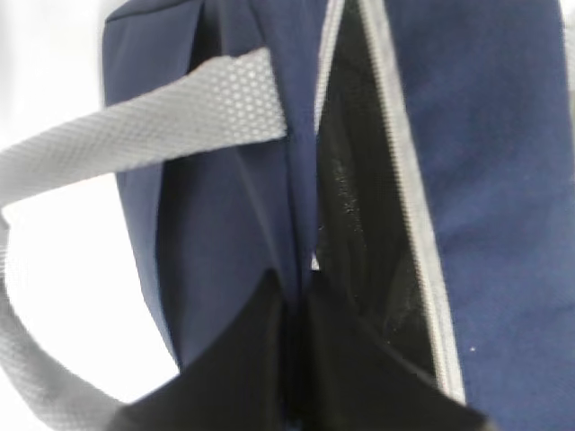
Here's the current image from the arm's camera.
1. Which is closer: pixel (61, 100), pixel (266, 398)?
pixel (266, 398)
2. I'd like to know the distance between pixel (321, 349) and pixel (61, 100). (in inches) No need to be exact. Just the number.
7
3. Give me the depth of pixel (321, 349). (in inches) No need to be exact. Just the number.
3
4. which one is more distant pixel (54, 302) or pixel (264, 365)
pixel (54, 302)
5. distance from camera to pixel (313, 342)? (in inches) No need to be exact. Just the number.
3
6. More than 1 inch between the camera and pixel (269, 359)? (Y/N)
Y.
